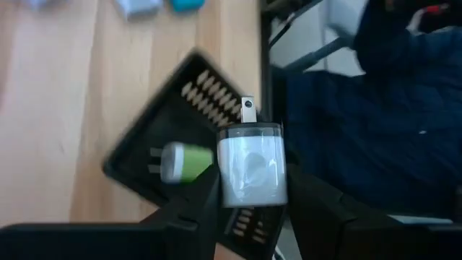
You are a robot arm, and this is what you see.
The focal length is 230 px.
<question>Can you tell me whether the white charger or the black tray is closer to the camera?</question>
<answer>The white charger, by the look of it.</answer>
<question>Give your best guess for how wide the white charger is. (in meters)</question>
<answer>My estimate is 0.027 m.</answer>
